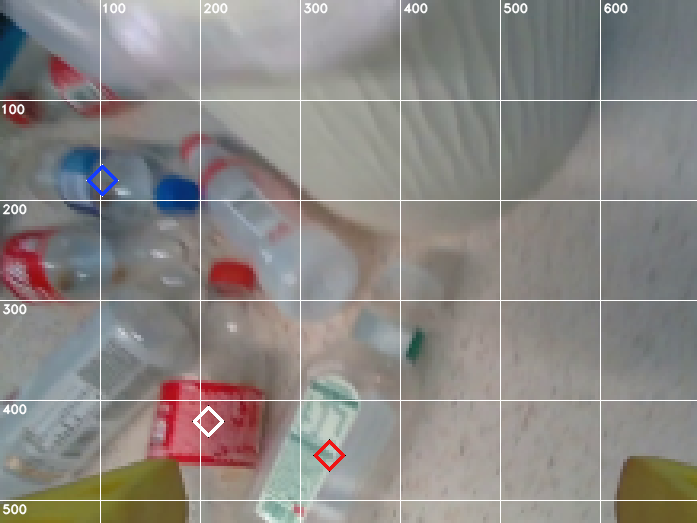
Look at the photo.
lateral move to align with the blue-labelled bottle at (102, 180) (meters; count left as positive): +0.223
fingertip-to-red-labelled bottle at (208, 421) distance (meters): 0.224
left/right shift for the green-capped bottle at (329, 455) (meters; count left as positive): +0.033
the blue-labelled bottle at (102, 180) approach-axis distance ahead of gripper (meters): 0.324
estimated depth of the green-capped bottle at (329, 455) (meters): 0.255
